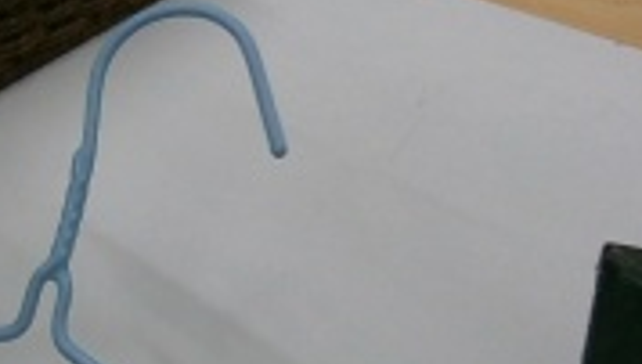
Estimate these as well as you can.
### What depth does the camera see the hook @ (182,12) at? Reply in plain English.
The distance from the camera to the hook @ (182,12) is 16 inches.

### Checking: how far is the point at (456,225) from my camera right now? Reply in plain English.
The point at (456,225) appears at a camera distance of 12 inches.

### how far between the point at (365,271) and the hook @ (182,12)
Reply in plain English.
The vector from the point at (365,271) to the hook @ (182,12) has a length of 8 inches.

### depth from camera for the point at (369,333)
Reply in plain English.
The distance between the lens and the point at (369,333) is 11 inches.

### Give me the depth of the point at (473,189). Reply in plain English.
The distance between the lens and the point at (473,189) is 13 inches.

### Estimate how far the point at (204,355) lies from the point at (473,189) in the physical scene. Reply in plain English.
Taking depth into account, the point at (473,189) and the point at (204,355) are 5 inches apart.

